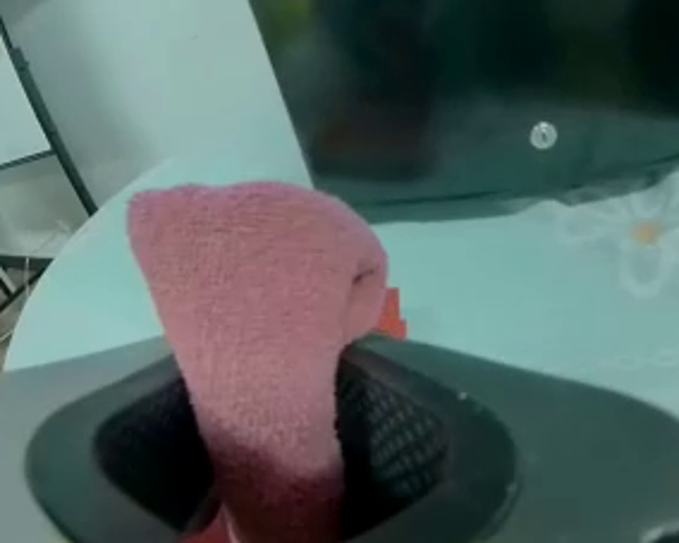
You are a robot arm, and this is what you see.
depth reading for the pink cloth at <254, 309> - 80 millimeters
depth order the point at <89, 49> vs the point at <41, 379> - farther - the point at <89, 49>
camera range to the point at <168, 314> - 79 millimeters
